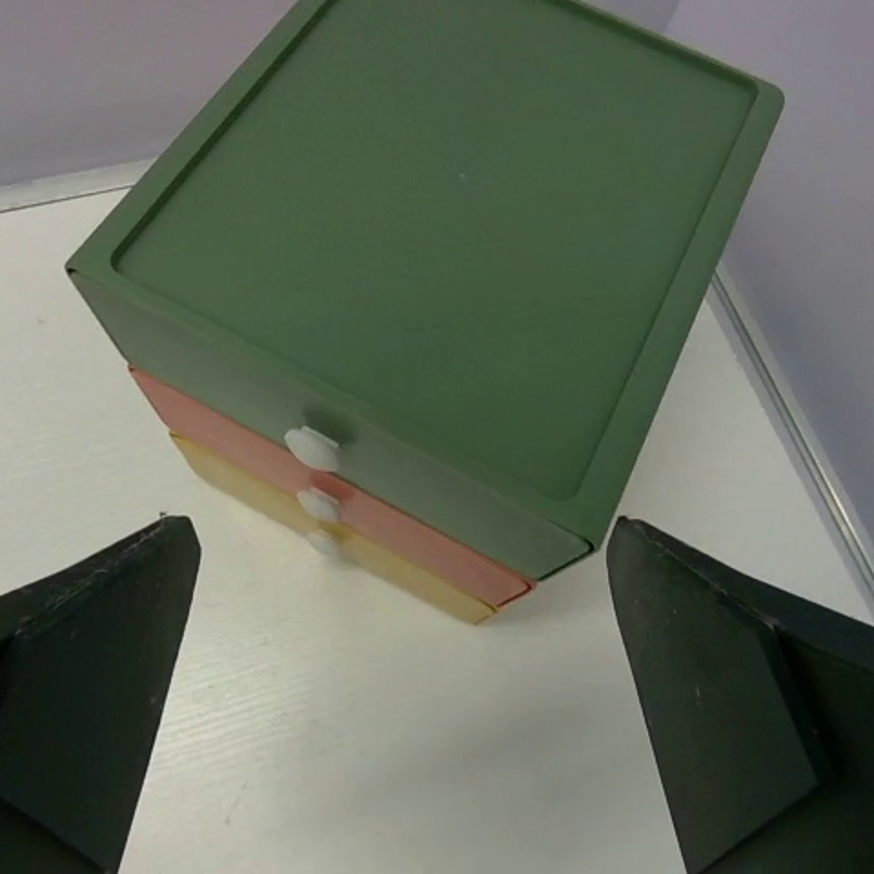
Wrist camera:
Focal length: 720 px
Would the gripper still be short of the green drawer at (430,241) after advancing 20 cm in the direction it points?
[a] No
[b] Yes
a
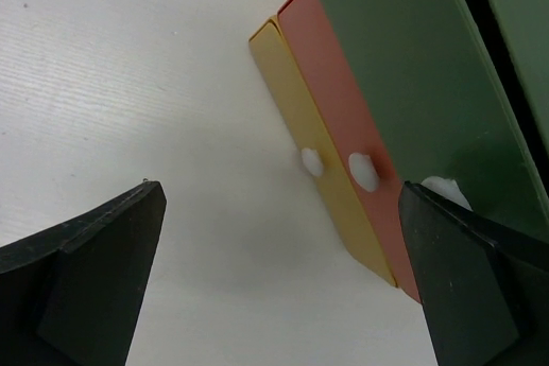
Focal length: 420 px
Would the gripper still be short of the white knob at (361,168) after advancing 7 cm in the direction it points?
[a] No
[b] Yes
a
